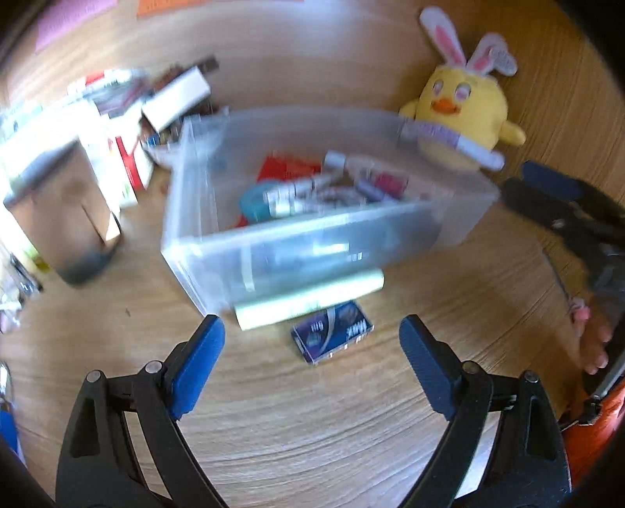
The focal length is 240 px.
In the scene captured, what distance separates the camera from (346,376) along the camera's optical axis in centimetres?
13.8

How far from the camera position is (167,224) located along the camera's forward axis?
0.098m

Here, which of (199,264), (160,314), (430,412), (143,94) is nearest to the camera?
(199,264)

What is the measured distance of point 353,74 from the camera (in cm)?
28.0

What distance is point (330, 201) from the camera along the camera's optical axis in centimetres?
19.1

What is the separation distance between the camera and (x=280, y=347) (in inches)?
5.74

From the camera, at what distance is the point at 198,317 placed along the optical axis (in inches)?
5.93

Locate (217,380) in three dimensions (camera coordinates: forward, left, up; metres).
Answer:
(0.126, 0.059, -0.079)

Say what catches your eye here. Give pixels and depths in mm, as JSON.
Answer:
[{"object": "small dark blue printed box", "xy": [332, 332], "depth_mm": 149}, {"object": "pale green cylindrical tube", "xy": [311, 300], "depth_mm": 155}]

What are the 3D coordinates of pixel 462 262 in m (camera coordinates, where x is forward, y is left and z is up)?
(0.208, -0.150, -0.008)

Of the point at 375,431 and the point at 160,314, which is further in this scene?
the point at 160,314

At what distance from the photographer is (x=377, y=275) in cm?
17.1

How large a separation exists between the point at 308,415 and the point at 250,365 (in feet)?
0.157

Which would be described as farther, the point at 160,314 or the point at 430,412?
the point at 160,314

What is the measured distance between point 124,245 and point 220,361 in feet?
0.492

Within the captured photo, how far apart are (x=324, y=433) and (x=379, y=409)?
0.123 ft

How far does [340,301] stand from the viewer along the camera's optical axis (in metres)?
0.162

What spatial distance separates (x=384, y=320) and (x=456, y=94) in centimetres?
30.8
